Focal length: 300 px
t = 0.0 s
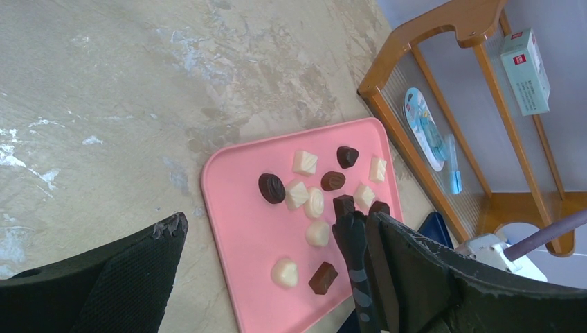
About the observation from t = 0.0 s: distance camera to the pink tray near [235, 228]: 30.1 centimeters.
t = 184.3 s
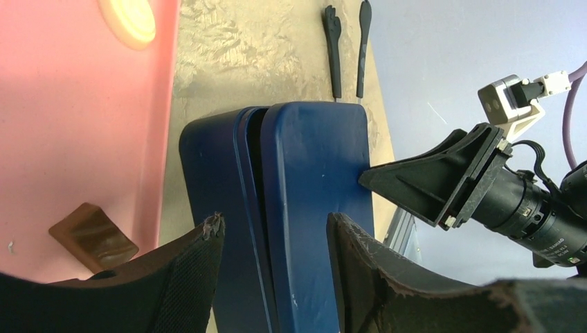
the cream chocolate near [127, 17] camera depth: 16.3 centimeters.
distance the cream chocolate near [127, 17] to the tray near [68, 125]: 6.8 centimeters.
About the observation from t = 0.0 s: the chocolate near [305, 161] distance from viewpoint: 34.8 centimeters.
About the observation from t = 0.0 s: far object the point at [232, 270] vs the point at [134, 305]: The point at [232, 270].
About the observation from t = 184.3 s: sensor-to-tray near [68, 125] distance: 14.5 centimeters.
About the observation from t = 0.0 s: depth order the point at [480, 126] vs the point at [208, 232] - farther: The point at [480, 126].
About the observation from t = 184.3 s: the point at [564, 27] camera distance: 46.4 centimeters.
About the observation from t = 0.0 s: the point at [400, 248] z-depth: 11.6 centimeters.
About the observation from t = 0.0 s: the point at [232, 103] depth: 31.1 centimeters.
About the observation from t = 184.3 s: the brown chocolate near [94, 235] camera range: 14.0 centimeters.
